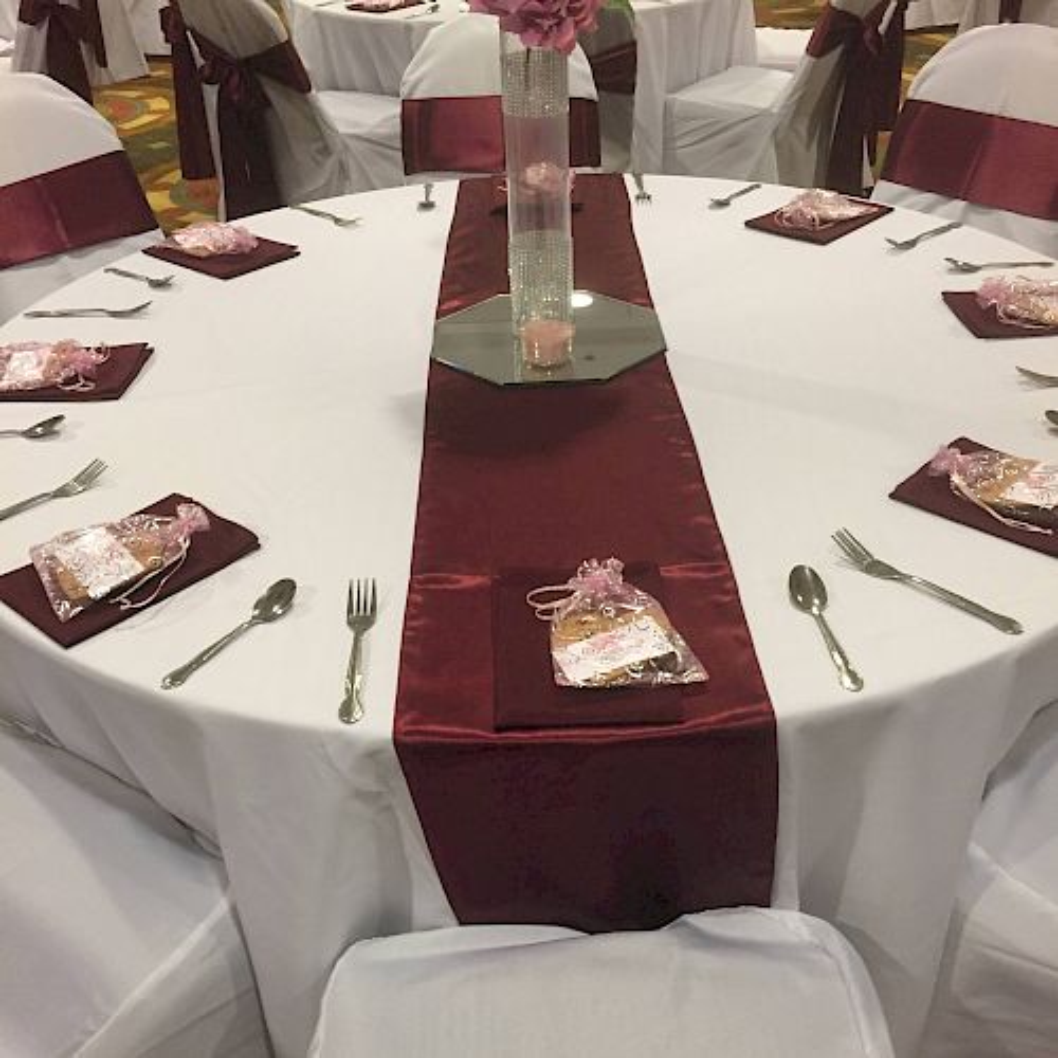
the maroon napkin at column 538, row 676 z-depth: 5.9 ft
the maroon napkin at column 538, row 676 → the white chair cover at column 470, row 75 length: 7.2 ft
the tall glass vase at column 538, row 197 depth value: 7.6 ft
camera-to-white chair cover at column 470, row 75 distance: 12.2 ft
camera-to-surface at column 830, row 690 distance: 5.8 ft
